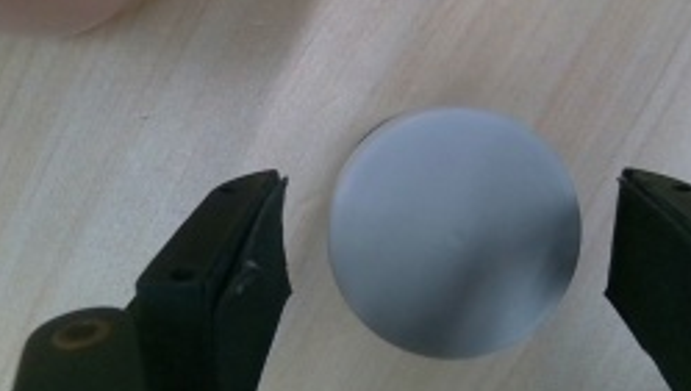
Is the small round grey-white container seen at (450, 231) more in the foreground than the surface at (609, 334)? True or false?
true

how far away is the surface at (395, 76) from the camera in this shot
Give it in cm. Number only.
14.4

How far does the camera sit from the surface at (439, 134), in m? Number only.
0.090

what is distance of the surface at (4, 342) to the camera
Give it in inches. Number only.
6.1

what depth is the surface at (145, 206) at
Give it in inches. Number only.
5.9

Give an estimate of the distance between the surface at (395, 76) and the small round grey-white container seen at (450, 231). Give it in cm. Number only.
6.4

